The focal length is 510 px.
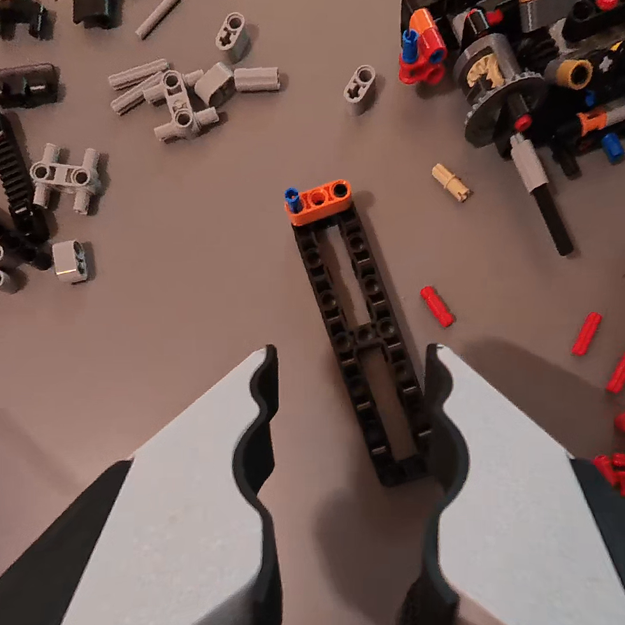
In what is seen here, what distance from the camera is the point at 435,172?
0.637 ft

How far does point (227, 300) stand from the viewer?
7.76 inches

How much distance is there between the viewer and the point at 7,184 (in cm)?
21.5

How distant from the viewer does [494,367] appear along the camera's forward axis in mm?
176

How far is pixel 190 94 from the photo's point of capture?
22.1cm

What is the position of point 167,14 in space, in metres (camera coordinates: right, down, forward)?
(-0.055, -0.113, 0.232)

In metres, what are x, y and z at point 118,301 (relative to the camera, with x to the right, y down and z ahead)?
(-0.072, -0.002, 0.203)

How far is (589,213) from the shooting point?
0.186 m

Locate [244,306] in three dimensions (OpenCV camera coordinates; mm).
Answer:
(-24, 0, 196)

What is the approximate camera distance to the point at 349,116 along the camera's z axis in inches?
8.24

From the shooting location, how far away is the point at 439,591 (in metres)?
0.064

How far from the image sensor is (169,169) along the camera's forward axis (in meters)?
0.215
